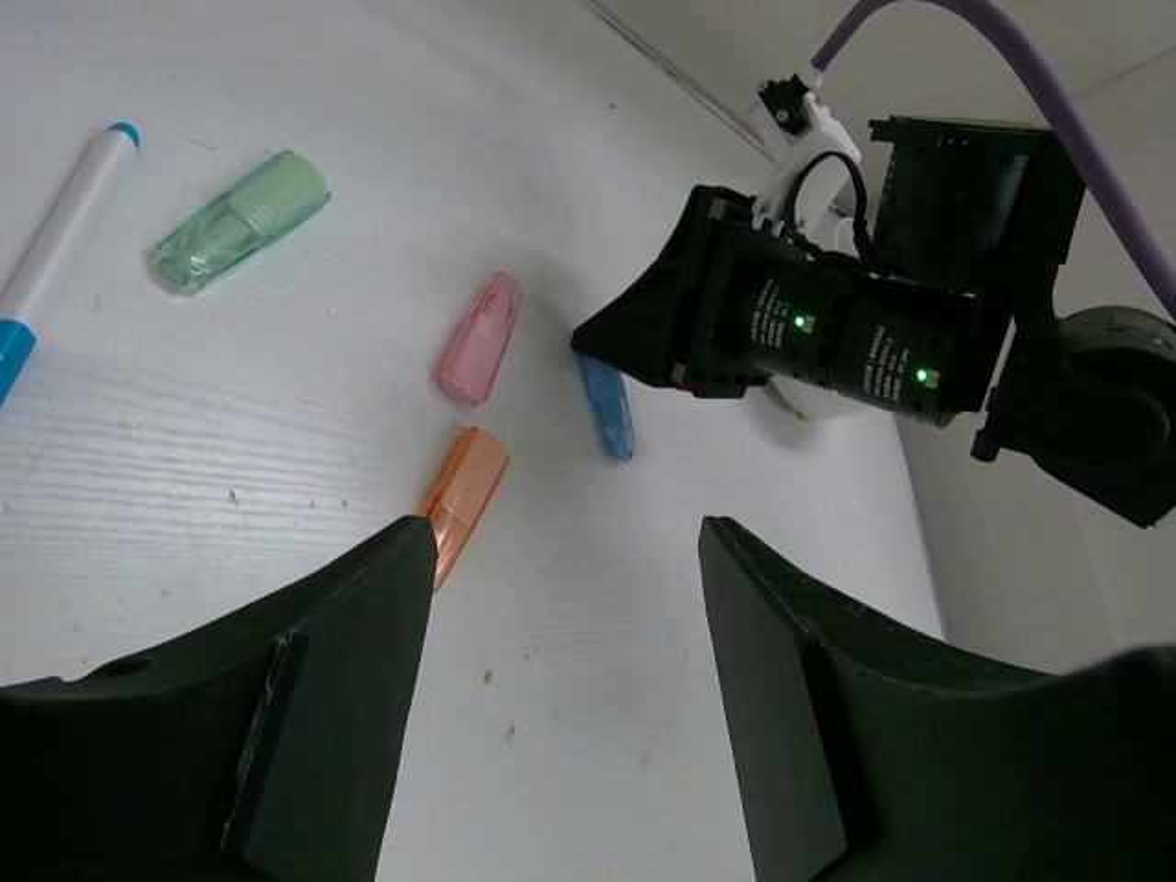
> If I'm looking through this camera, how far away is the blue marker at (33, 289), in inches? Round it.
The camera is 9 inches from the blue marker at (33, 289).
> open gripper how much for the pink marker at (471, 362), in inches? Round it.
Best guess: 1 inch.
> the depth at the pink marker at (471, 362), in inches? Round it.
Around 14 inches.
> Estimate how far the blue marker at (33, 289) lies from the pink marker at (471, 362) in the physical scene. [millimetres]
~169 millimetres
